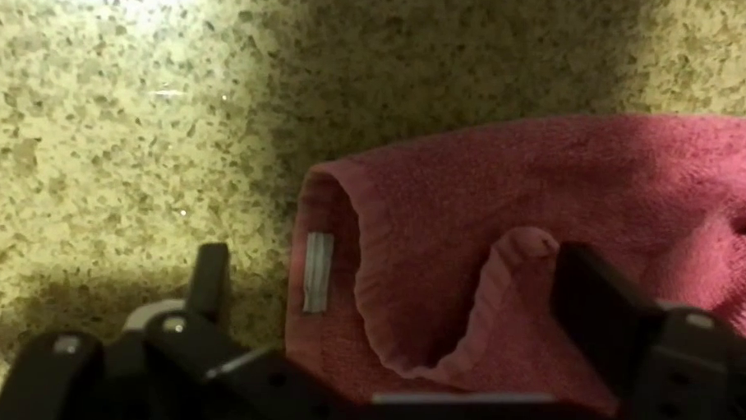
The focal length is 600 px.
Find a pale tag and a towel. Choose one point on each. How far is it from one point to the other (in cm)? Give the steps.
Pale tag: pixel (318, 272), depth ≈ 21.6 cm
Towel: pixel (584, 167), depth ≈ 22.6 cm
Gap in the image plane ≈ 10.7 cm
Depth gap = 22.6 - 21.6 = 1.0 cm
Total distance = √(gap in the image plane² + depth gap²) = √(10.7² + 1.0²) = 10.7 cm
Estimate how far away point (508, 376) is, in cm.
22.4
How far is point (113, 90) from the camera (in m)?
0.199
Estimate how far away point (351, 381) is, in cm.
22.1
